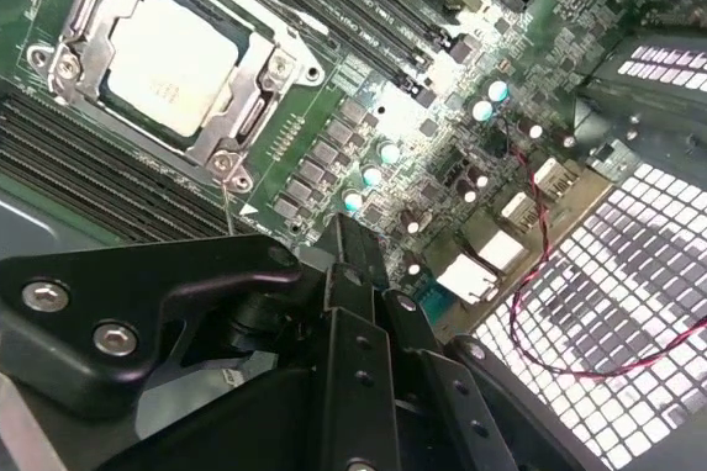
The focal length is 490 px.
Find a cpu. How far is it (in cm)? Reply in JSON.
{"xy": [175, 64], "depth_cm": 19.2}
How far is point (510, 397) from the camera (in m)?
0.10
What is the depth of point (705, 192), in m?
0.15
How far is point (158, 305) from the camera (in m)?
0.08
